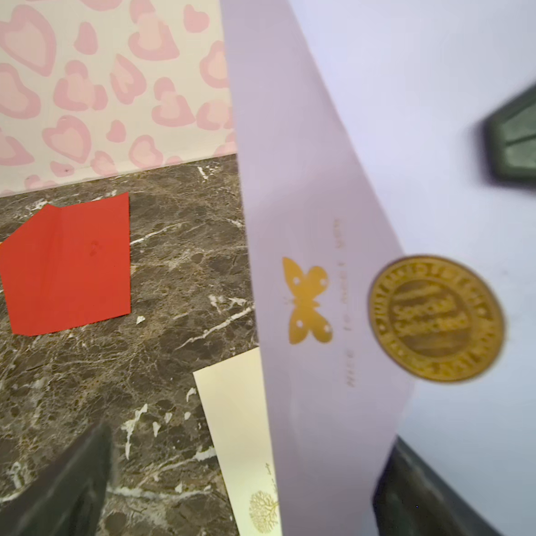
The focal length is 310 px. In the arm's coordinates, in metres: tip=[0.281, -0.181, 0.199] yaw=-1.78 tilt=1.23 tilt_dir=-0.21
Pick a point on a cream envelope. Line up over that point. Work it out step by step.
Cream envelope: pixel (231, 380)
Where the gripper would land: (235, 517)
Error right in the picture ≈ -0.004 m
Error up in the picture ≈ 0.098 m
Picture right, in the arm's axes = (cos(yaw), sin(yaw)) = (cos(-1.78), sin(-1.78)) = (-0.208, -0.978)
Picture up, in the arm's axes = (-sin(yaw), cos(yaw)) = (0.978, -0.208)
Move = error right * picture right + error up * picture up = -0.004 * (-0.208, -0.978) + 0.098 * (0.978, -0.208) = (0.097, -0.016) m
Goal = tip + move = (0.281, -0.181) + (0.097, -0.016) = (0.378, -0.197) m
Distance to move = sqrt(0.097^2 + (-0.016)^2) = 0.098 m
Lined up before the move (within 0.02 m)? 0.098 >= 0.02, so no
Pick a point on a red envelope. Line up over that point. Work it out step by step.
Red envelope: pixel (63, 258)
Where the gripper would land: (235, 517)
Error right in the picture ≈ -0.226 m
Error up in the picture ≈ 0.254 m
Picture right, in the arm's axes = (cos(yaw), sin(yaw)) = (cos(-1.78), sin(-1.78)) = (-0.208, -0.978)
Picture up, in the arm's axes = (-sin(yaw), cos(yaw)) = (0.978, -0.208)
Move = error right * picture right + error up * picture up = -0.226 * (-0.208, -0.978) + 0.254 * (0.978, -0.208) = (0.295, 0.168) m
Goal = tip + move = (0.281, -0.181) + (0.295, 0.168) = (0.576, -0.013) m
Distance to move = sqrt(0.295^2 + 0.168^2) = 0.339 m
Lined up before the move (within 0.02 m)? 0.339 >= 0.02, so no
